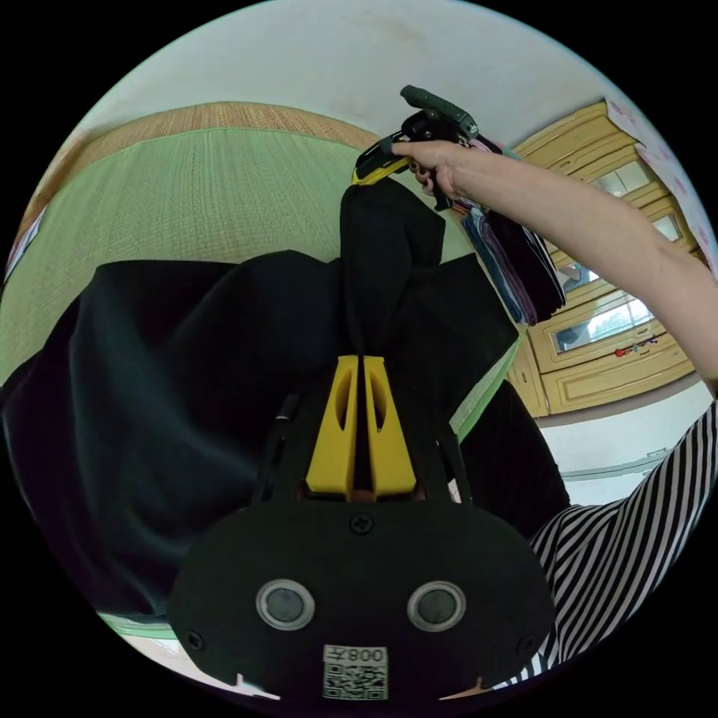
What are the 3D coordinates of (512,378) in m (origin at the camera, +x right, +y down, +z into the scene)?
(1.279, 0.102, 1.528)

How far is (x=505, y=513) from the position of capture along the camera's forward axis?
305 millimetres

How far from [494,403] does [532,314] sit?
44.1 cm

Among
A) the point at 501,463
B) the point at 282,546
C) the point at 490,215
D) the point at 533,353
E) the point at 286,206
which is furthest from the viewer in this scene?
the point at 533,353

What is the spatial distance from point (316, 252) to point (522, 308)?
0.737 metres

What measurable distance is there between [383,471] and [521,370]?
1895mm

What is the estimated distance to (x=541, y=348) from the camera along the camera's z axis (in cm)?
123.9

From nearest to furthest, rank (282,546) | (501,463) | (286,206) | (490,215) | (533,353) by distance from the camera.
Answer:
(282,546)
(286,206)
(501,463)
(490,215)
(533,353)

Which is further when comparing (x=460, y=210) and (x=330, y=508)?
(x=460, y=210)

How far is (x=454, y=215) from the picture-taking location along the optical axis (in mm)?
652

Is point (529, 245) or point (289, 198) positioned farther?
point (529, 245)

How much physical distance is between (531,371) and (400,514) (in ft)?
6.197

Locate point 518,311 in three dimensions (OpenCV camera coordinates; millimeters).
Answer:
(570, -203, 630)

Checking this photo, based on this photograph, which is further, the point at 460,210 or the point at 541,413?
the point at 541,413

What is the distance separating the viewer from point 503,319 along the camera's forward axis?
0.531 meters

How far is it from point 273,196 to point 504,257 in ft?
2.411

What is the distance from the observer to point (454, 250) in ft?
1.681

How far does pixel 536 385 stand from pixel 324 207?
6.207 feet

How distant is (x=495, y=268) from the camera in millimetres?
627

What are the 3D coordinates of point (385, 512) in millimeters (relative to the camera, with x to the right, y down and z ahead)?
(6, 40, 50)

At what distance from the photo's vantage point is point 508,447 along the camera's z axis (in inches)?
14.98

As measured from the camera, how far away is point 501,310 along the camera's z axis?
549 millimetres

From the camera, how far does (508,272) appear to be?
60.0cm
